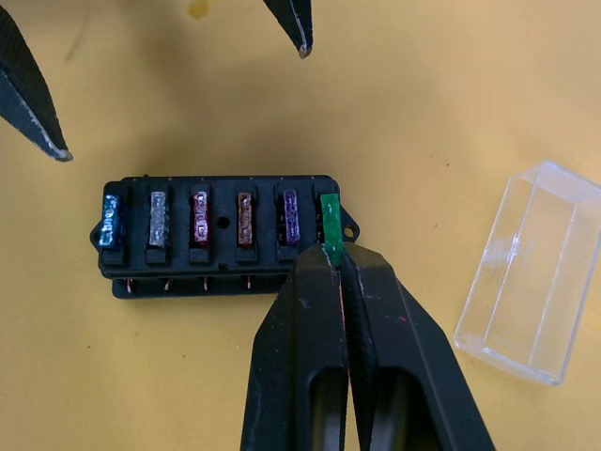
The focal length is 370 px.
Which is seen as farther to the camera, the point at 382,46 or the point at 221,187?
the point at 382,46

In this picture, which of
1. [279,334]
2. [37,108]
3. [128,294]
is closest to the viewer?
[279,334]

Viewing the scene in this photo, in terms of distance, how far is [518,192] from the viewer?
0.563 feet

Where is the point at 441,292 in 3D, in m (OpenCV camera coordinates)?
(0.061, 0.029, 0.158)

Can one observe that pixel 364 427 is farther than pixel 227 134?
No

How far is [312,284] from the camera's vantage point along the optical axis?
0.07 meters

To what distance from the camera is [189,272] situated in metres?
0.13

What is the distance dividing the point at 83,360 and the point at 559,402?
0.616 feet

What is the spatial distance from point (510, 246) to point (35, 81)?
186mm

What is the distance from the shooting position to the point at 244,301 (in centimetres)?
15.1

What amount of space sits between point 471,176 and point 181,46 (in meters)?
0.15

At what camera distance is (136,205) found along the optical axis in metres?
0.13

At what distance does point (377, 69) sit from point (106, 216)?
14.2cm

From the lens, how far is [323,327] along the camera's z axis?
0.06 metres

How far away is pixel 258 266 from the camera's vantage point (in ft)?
0.42

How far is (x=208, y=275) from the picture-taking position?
12.9cm

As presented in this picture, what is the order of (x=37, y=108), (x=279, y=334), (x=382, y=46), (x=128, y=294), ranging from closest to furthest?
(x=279, y=334) → (x=37, y=108) → (x=128, y=294) → (x=382, y=46)

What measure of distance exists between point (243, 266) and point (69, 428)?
0.09 m

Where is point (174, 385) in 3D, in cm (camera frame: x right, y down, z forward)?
(-4.8, 6.1, 13.8)

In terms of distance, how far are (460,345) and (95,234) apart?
0.15 m

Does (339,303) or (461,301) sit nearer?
(339,303)

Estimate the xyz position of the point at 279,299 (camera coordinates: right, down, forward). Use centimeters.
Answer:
(-0.4, 1.4, 7.1)

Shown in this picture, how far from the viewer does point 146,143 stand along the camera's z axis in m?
0.17
